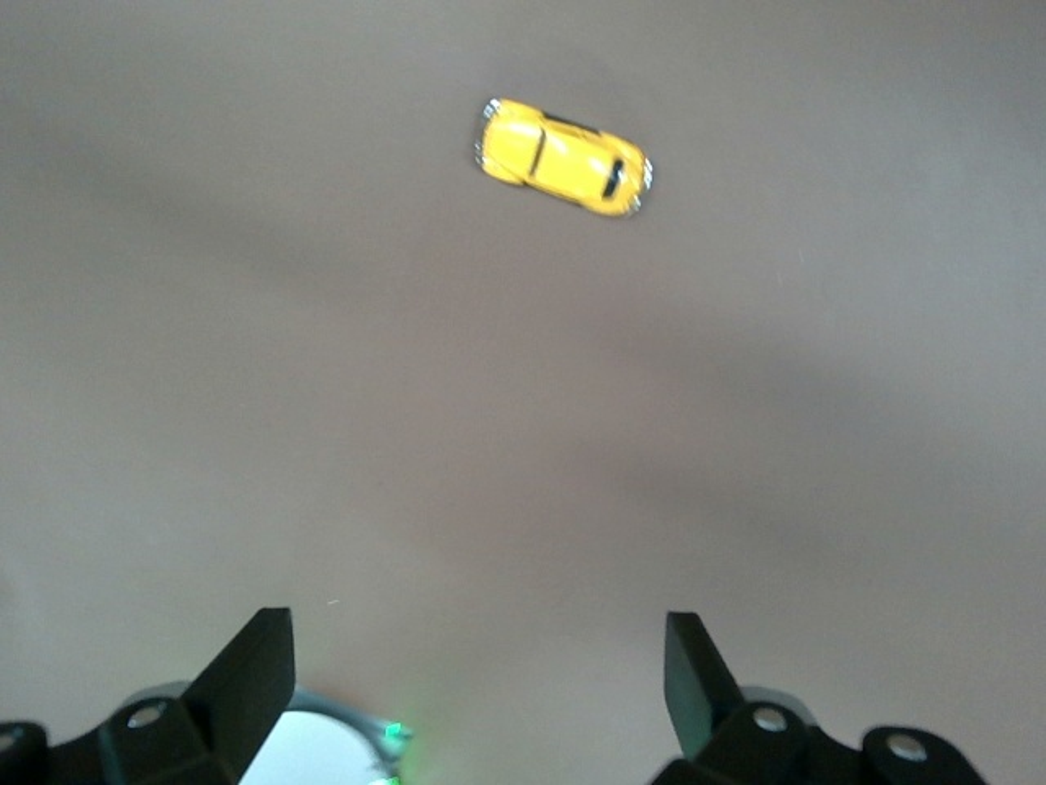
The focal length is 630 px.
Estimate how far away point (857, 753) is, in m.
0.10
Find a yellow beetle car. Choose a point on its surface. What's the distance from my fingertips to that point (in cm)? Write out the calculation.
Where the fingertips would meet: pixel (485, 625), depth ≈ 16.4 cm
Yellow beetle car: pixel (582, 164), depth ≈ 39.0 cm
Forward = object depth - fingertip depth = 39.0 - 16.4 = 22.6 cm
Right of the fingertips ≈ 4.5 cm
Down from the fingertips ≈ -20.2 cm
Distance = √(forward² + right² + down²) = √(22.6² + 4.5² + (-20.2)²) = 30.6 cm
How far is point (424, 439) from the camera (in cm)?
50.4
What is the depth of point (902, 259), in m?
0.42
